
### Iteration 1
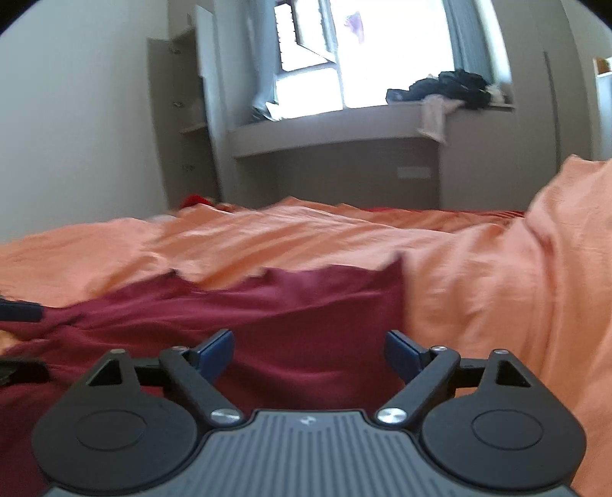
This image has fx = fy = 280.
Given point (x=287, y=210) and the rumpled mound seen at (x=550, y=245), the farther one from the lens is point (x=287, y=210).
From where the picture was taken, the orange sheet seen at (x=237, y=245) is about 48.9 centimeters away.
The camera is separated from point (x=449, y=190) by 139.4 centimeters.
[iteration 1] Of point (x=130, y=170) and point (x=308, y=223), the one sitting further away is point (x=130, y=170).
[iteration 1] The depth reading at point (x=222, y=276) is 40.1 centimeters.

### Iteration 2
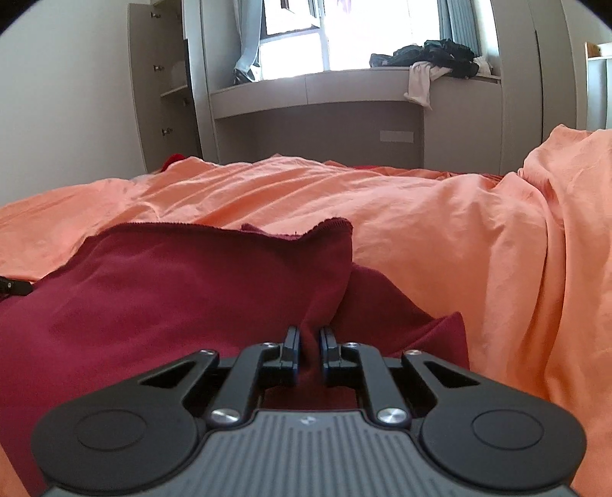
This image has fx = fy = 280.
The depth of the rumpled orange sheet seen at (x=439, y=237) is 21.5 centimeters.
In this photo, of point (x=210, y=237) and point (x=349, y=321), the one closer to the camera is point (x=349, y=321).
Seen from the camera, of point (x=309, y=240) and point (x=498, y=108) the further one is point (x=498, y=108).
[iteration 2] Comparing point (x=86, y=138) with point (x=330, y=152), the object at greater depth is point (x=330, y=152).
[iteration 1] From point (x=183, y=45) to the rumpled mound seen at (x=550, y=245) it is 280.8 centimeters.
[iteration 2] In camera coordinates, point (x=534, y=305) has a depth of 15.2 centimeters.
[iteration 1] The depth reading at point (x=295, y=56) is 199.1 centimeters.
